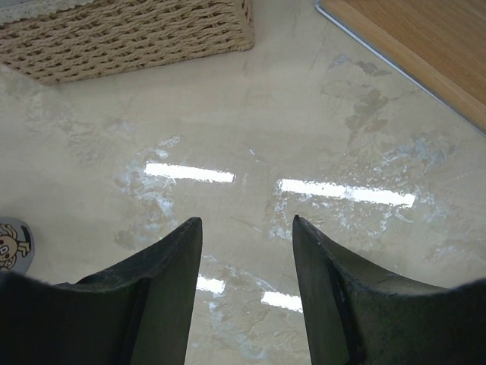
The basket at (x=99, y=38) lies roughly 0.342 m from the fingertips.
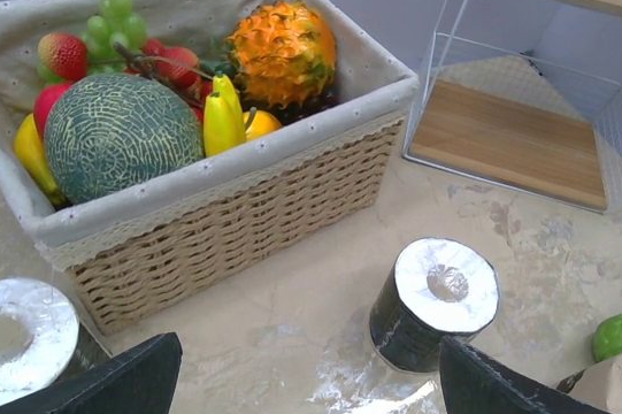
The woven wicker basket at (x=137, y=248) lies roughly 0.259 m from the fingertips.
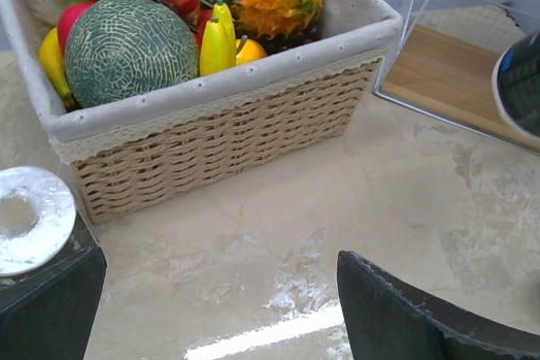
The woven wicker basket at (x=137, y=152) lies roughly 0.244 m from the fingertips.
